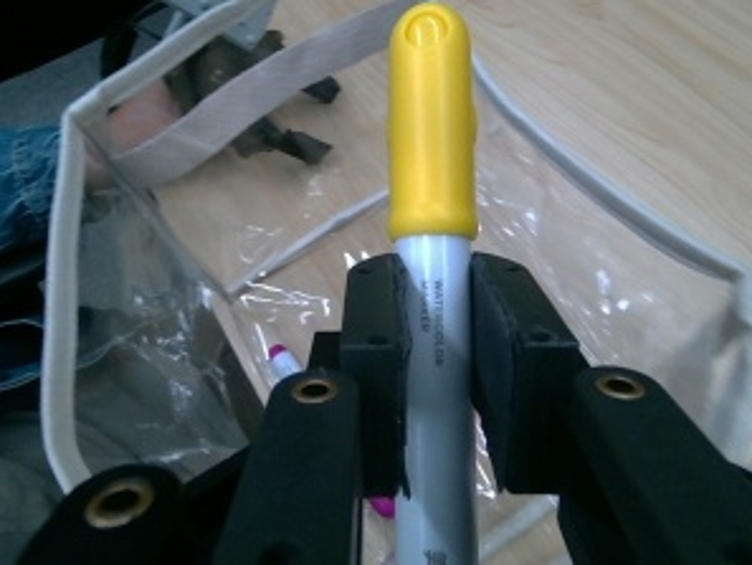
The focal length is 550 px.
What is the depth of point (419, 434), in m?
0.095
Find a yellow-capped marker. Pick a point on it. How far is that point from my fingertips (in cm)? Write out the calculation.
Where the fingertips would meet: pixel (429, 303), depth ≈ 11.2 cm
Yellow-capped marker: pixel (431, 120), depth ≈ 11.5 cm
Forward = object depth - fingertip depth = 11.5 - 11.2 = 0.3 cm
Right of the fingertips ≈ 0.1 cm
Down from the fingertips ≈ -3.8 cm
Total distance = √(forward² + right² + down²) = √(0.3² + 0.1² + (-3.8)²) = 3.8 cm
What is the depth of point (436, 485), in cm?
9.3
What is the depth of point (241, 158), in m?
0.469
